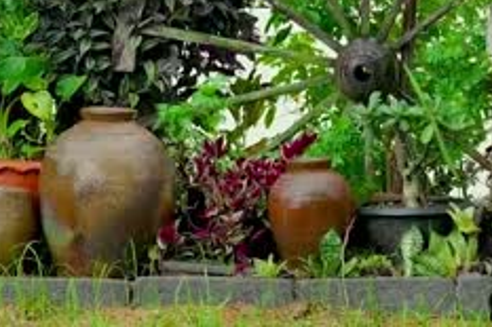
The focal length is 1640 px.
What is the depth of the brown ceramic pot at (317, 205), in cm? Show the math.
Edge pixels: (300, 158), (300, 264)
True span ≈ 31.9 cm
Apparent span = 264 - 158 = 106 px
Depth = focal length · true span / apparent span = 1640 · 31.9 / 106 = 493.5 cm
